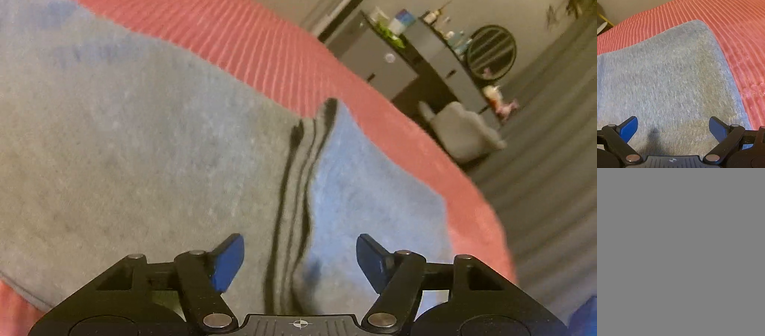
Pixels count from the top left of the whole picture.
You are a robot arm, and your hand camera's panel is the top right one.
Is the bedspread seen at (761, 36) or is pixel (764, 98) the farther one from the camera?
The bedspread seen at (761, 36).
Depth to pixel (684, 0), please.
44.9 centimetres.
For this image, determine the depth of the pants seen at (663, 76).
23.5 centimetres.
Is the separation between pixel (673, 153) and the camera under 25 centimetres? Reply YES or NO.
YES.
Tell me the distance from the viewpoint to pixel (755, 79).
19.3 centimetres.
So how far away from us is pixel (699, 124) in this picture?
17.6 centimetres.
